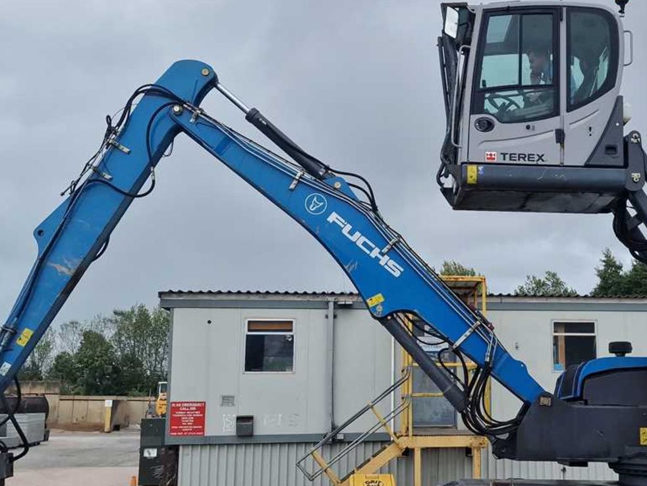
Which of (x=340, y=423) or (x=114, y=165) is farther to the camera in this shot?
(x=340, y=423)

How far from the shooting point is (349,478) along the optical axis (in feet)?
50.1

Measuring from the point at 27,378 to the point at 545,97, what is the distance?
260ft

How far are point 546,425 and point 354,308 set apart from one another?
30.9 feet

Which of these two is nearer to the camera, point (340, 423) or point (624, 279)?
point (340, 423)

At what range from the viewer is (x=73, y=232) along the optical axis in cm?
929

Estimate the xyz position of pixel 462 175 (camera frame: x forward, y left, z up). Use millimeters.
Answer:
(7994, -1316, 634)

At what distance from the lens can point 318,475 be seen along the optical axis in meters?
16.2

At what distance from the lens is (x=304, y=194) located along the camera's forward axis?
29.7 feet

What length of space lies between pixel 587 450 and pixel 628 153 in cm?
296

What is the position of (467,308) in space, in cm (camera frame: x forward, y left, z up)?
(866, -148, -67)

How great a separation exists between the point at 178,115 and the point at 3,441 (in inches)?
152

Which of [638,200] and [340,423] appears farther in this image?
[340,423]

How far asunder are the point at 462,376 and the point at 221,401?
8.85 meters

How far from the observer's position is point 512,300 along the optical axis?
57.6 ft

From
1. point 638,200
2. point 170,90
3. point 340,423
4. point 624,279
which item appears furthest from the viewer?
point 624,279

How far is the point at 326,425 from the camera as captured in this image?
55.9ft

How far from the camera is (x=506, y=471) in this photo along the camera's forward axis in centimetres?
1685

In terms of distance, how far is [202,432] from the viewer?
674 inches

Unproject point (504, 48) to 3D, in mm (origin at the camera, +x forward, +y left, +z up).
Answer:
(8213, -1752, 1878)

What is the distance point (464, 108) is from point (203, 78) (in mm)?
2957

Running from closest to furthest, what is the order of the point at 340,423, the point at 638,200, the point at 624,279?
the point at 638,200, the point at 340,423, the point at 624,279

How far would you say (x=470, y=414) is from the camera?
28.4 feet
